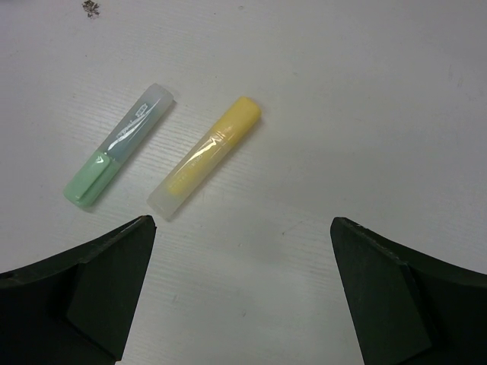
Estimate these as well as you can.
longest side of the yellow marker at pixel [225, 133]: 4.6 in
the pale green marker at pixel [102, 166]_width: 0.9 in
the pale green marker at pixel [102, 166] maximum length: 4.5 in
